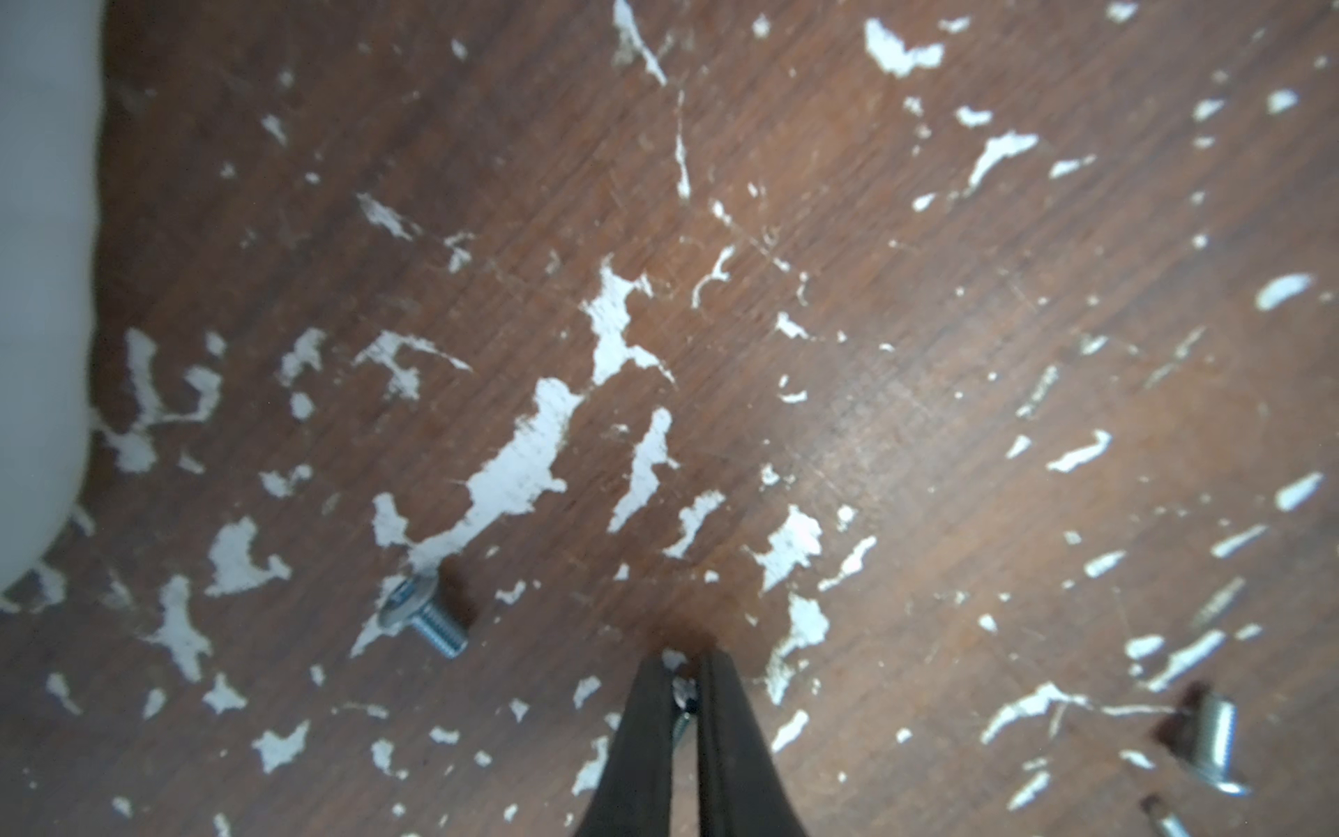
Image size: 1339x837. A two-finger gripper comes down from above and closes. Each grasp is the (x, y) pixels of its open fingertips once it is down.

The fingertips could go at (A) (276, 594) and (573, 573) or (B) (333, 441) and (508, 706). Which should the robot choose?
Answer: A

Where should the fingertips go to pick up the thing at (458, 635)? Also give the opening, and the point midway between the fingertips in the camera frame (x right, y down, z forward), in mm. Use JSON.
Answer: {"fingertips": [[298, 607], [554, 578]], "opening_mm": 49, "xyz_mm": [-47, 32, 88]}

